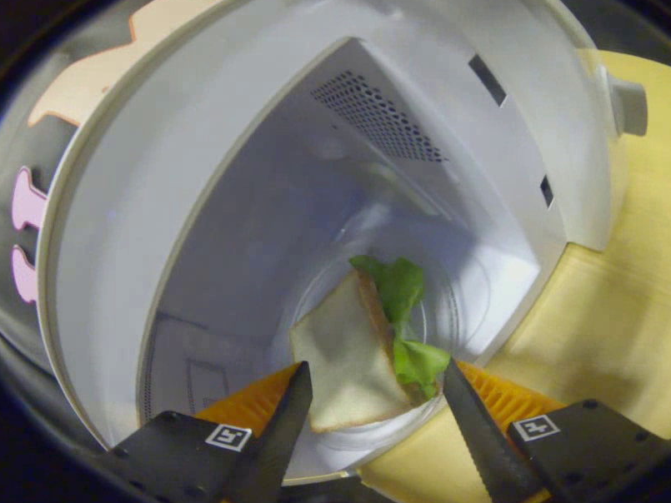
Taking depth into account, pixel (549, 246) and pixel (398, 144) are 12.2 cm apart.
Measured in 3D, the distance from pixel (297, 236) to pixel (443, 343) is 19.2 cm.
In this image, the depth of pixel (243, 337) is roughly 26.1 cm.
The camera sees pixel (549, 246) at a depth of 13.2 cm.
